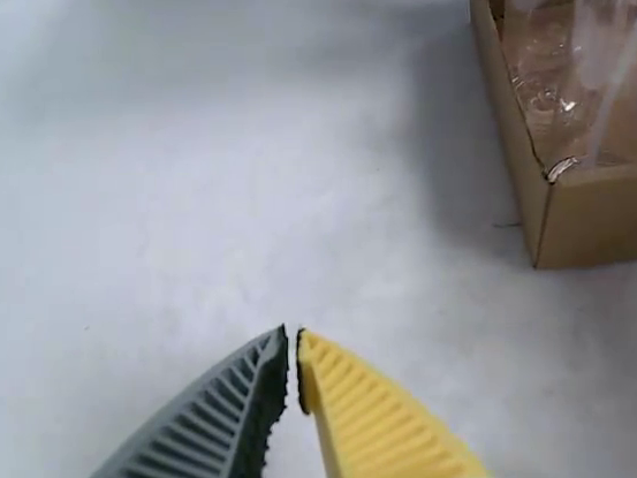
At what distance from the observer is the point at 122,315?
0.709ft

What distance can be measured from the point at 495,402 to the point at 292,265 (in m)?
0.090

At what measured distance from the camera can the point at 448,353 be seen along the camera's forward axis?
17.5cm

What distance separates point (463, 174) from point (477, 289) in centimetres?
5.1

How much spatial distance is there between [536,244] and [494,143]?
57 millimetres

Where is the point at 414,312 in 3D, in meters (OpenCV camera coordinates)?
(0.034, 0.026, 0.185)

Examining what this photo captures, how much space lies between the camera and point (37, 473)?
190mm

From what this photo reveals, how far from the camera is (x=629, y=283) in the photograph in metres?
0.172

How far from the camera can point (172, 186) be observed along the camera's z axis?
9.72 inches

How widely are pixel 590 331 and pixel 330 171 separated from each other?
0.389 ft

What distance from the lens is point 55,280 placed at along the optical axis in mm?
235

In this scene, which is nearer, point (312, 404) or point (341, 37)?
point (312, 404)

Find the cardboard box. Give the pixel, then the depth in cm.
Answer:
[597, 217], 15.5 cm

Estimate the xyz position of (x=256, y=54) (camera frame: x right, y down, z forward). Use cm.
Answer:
(-3.3, -9.8, 28.0)

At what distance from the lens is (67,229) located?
0.249 meters

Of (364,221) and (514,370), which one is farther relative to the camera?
(364,221)

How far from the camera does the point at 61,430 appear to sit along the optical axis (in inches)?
7.73

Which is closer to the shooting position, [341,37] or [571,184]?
[571,184]
